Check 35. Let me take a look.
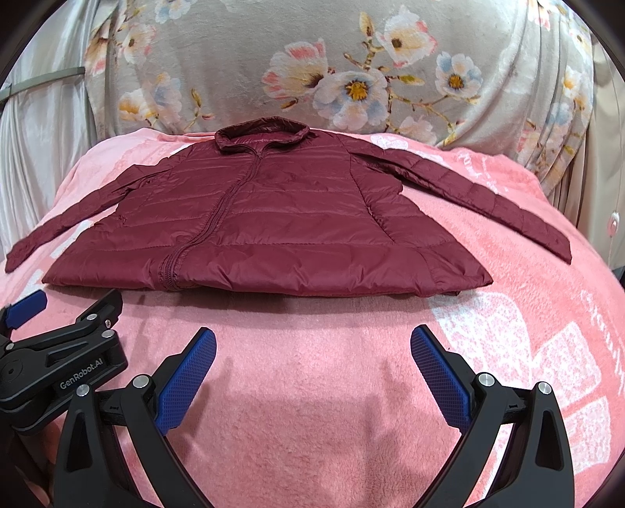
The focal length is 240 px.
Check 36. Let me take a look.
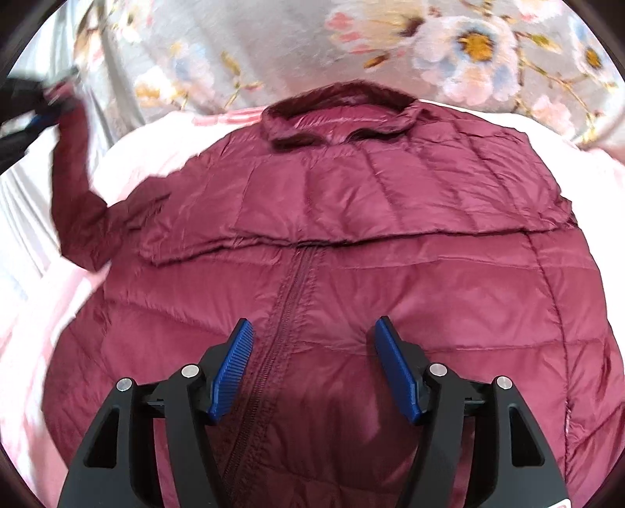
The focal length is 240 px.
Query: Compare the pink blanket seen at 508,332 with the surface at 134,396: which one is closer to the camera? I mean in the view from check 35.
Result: the surface at 134,396
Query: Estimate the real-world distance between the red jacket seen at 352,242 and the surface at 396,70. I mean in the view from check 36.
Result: 38.3 cm
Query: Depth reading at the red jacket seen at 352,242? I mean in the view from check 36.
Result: 17.8 cm
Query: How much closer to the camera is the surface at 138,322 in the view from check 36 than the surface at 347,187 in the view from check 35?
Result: 16.1 cm
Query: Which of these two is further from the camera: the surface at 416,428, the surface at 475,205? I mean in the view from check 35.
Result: the surface at 475,205
